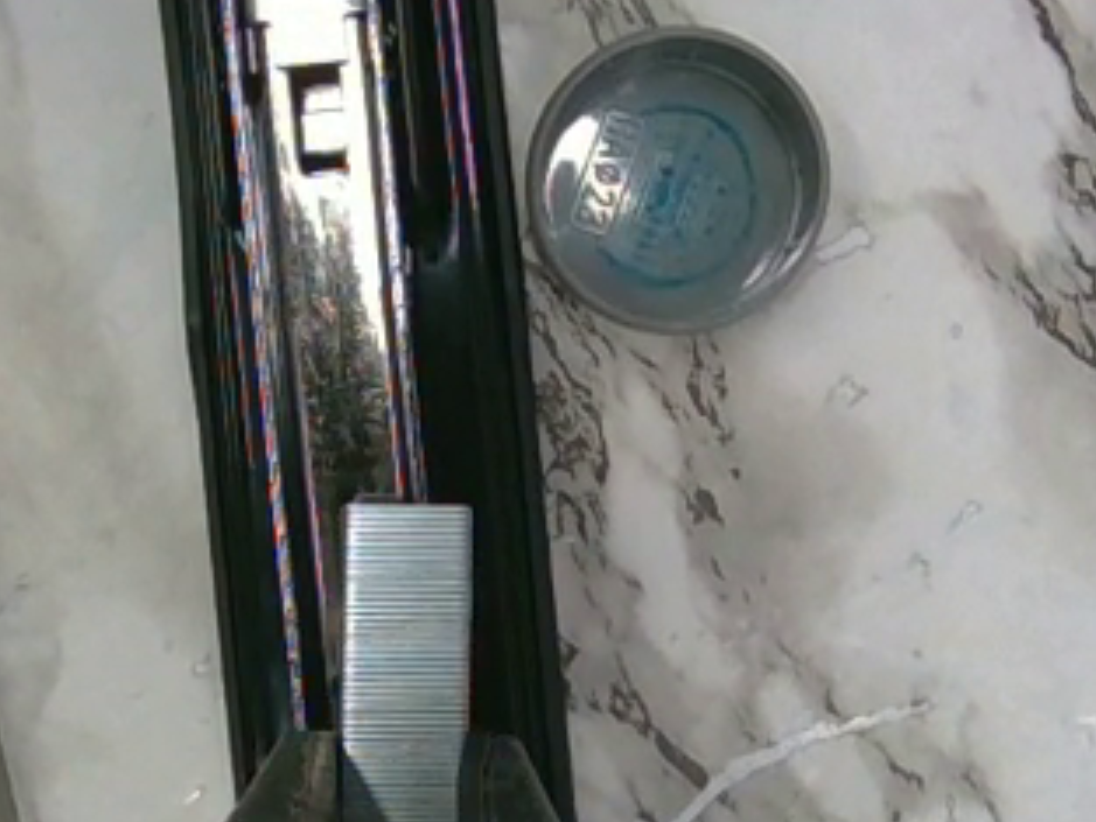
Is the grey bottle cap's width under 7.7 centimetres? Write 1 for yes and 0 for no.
1
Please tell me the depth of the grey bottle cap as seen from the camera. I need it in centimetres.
16.3
